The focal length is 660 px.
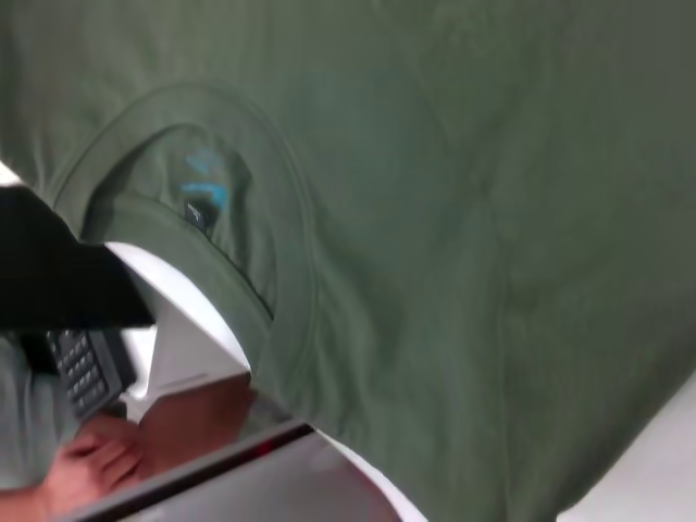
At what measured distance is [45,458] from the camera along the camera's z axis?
3.577ft

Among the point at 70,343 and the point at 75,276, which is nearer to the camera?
the point at 75,276

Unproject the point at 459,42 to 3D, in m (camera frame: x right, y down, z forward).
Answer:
(0.037, -0.078, 0.233)

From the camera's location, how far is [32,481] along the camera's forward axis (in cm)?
107.7

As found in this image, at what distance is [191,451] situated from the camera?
1045 millimetres

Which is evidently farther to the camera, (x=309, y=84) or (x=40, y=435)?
(x=40, y=435)

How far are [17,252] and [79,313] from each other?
0.081m

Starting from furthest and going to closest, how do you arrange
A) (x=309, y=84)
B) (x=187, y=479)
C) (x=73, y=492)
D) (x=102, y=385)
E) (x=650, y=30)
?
(x=73, y=492) → (x=102, y=385) → (x=187, y=479) → (x=309, y=84) → (x=650, y=30)

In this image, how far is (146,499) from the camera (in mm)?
574

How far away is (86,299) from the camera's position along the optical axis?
66.7 cm

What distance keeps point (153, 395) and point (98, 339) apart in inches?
3.56

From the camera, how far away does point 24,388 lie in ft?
3.670

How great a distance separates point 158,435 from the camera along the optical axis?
1.008 metres

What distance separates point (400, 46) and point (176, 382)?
0.642 metres

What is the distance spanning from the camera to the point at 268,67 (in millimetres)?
288

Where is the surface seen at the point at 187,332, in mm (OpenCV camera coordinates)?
(-195, 81, 774)

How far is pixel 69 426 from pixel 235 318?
2.912 feet

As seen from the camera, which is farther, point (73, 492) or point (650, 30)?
point (73, 492)

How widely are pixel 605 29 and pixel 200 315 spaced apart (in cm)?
23.3

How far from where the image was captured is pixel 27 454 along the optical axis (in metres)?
1.086

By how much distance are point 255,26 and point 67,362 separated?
64.8 centimetres

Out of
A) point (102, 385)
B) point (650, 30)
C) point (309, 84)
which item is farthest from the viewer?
point (102, 385)

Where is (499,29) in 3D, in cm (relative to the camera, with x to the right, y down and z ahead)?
(4.9, -7.9, 22.5)
